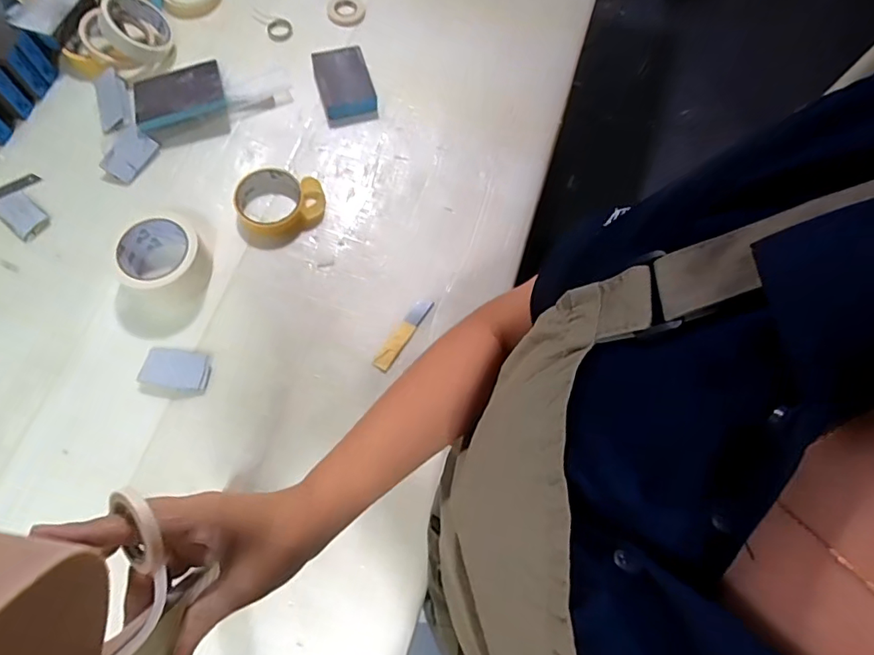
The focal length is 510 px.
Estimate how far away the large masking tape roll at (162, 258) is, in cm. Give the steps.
Opposite edges: (114, 258), (211, 258)
Actual span ~ 11.4 cm
Span in pixels = 211 - 114 = 97 px
Depth = focal length * actual span / span in pixels = 510 * 11.4 / 97 = 59.9 cm
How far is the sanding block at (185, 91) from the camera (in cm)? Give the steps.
Opposite edges: (134, 110), (223, 84)
Actual span ~ 12.5 cm
Span in pixels = sqrt((223 - 134)**2 + (110 - 84)**2) = 93 px
Depth = focal length * actual span / span in pixels = 510 * 12.5 / 93 = 68.5 cm
